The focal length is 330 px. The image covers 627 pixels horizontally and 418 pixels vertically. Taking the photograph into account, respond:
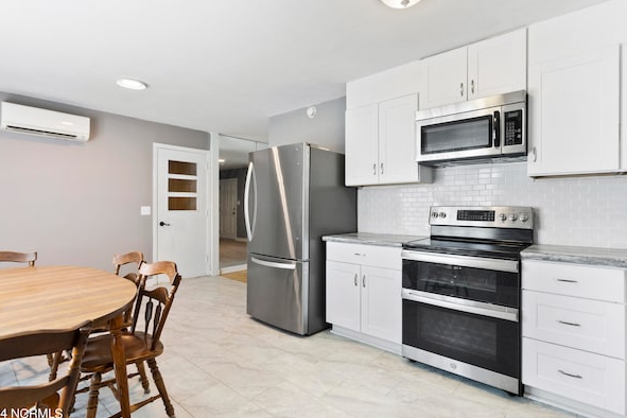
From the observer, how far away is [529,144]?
7.31 ft

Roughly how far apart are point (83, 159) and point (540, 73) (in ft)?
15.9

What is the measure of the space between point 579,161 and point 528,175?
280 millimetres

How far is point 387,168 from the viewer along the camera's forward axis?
9.67 feet

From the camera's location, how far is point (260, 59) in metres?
2.79

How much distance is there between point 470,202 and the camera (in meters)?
2.74

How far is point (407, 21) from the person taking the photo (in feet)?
7.28

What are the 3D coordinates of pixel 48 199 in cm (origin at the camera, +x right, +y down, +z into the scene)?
(-315, -11, 384)

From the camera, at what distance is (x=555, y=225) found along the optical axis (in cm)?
236

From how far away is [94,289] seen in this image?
1.67 m

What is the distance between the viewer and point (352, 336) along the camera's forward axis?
296 centimetres

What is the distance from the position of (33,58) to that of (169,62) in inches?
44.3

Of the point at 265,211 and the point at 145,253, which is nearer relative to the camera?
the point at 265,211

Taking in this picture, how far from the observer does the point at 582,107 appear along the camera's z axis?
206cm

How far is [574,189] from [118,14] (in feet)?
10.8

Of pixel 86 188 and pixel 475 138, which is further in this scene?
pixel 86 188

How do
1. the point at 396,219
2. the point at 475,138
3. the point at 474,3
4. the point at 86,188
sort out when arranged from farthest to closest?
the point at 86,188
the point at 396,219
the point at 475,138
the point at 474,3

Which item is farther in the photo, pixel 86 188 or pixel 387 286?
pixel 86 188

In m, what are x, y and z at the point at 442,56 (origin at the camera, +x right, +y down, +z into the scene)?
(1.03, -1.21, 2.61)

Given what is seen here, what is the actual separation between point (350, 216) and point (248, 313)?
1490 millimetres

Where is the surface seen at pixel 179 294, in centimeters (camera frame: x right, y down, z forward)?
(-177, 113, 432)

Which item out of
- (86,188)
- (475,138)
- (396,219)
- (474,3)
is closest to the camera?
(474,3)

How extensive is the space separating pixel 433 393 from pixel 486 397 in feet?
1.03
